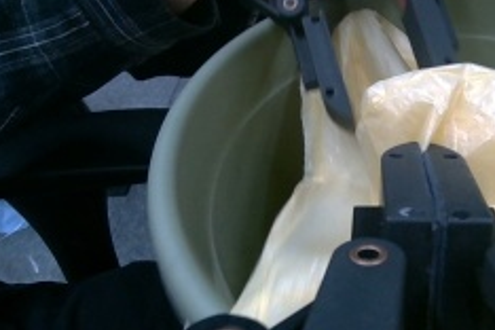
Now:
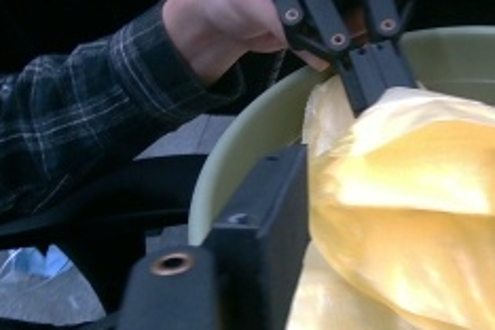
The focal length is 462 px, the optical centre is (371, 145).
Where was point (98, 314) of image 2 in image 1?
[58, 275]
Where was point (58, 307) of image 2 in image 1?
[15, 266]
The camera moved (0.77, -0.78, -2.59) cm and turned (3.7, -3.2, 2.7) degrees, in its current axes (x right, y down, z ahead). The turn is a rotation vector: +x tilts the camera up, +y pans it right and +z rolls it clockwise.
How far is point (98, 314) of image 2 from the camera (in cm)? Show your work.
Match in image 1: (58, 275)
Lens distortion: small
Without the rotation = (58, 275) rotated by (-3.7, 3.2, -2.7) degrees = (95, 317)
Disparity in x = 95 - 98 = -3 px, too small to triangulate
Depth ≈ 114.5 cm
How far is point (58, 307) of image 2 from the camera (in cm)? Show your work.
Match in image 1: (15, 266)
Lens distortion: small
Without the rotation = (15, 266) rotated by (-3.7, 3.2, -2.7) degrees = (55, 309)
Disparity in x = 55 - 58 = -3 px, too small to triangulate
Depth ≈ 116.2 cm
